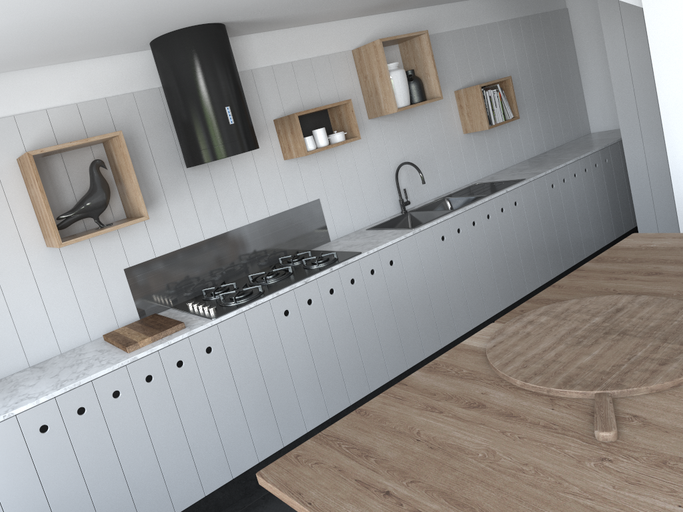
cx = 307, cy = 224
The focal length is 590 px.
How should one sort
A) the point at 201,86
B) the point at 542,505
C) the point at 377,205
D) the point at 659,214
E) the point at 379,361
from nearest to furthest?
the point at 542,505
the point at 201,86
the point at 379,361
the point at 377,205
the point at 659,214

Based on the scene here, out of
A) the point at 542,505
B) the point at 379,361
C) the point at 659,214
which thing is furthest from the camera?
the point at 659,214

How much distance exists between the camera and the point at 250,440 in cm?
292

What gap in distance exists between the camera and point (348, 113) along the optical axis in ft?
12.3

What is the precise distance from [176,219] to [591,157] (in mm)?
3301

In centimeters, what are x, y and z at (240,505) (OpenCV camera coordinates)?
(-32, 136, 285)

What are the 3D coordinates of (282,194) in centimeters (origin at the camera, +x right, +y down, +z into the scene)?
(-16, -19, 371)

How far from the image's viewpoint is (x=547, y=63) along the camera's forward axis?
5.30 metres

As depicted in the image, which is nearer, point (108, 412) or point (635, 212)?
point (108, 412)

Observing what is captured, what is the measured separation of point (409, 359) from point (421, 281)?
1.55ft

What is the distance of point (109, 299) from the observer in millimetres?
3104

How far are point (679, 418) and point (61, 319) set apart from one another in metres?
2.67

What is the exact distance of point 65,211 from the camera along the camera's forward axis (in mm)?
2988

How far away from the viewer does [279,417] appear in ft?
9.89

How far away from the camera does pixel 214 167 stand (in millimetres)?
3455

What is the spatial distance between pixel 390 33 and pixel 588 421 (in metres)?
3.49

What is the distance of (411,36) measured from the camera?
3997 millimetres

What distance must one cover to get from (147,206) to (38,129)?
2.19ft

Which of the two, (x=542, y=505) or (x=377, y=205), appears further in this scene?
(x=377, y=205)

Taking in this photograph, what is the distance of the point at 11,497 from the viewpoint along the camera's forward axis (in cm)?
232

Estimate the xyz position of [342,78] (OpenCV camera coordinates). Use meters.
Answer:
(0.23, -0.99, 3.99)

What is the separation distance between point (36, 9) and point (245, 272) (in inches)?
75.6

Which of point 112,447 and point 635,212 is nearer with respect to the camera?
point 112,447
